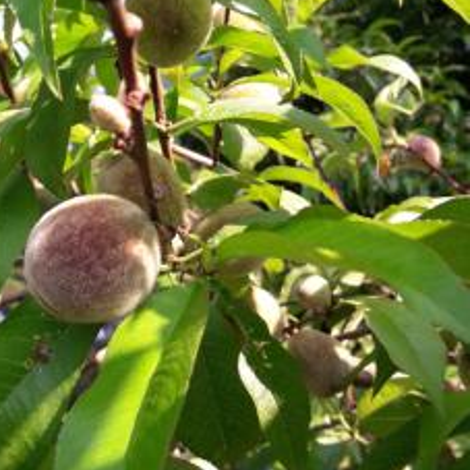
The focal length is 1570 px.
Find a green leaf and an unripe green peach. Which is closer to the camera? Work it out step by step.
Green leaf: at (123, 464), depth ≈ 38.5 cm
Unripe green peach: at (92, 259), depth ≈ 43.9 cm
Depths: 38.5 < 43.9
Closer to the camera: green leaf
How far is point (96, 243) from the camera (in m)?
0.441
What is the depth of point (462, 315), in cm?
38.7
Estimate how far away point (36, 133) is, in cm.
52.3
